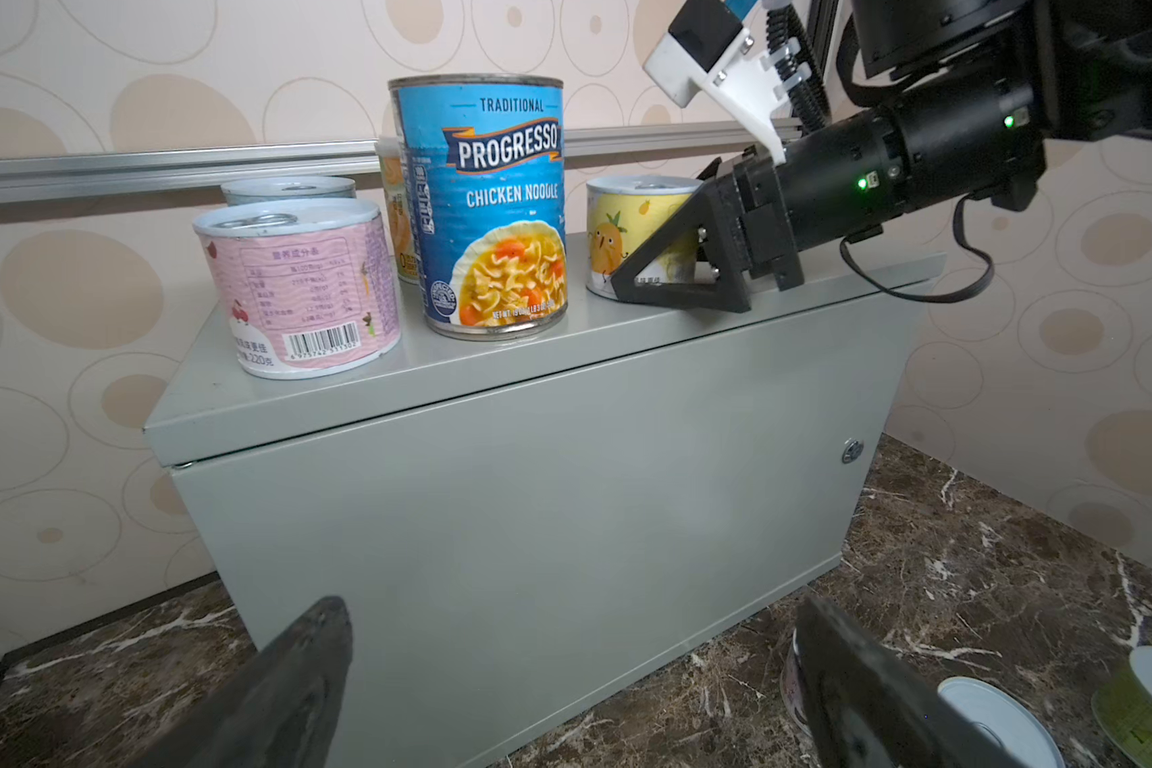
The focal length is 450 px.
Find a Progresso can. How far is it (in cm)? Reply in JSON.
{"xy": [479, 121], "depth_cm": 19.3}
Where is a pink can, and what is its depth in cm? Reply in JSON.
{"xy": [303, 271], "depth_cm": 18.7}
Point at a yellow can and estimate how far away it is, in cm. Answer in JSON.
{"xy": [631, 203], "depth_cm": 26.2}
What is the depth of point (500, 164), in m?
0.202
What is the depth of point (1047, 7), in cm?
18.5
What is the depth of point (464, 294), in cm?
22.4
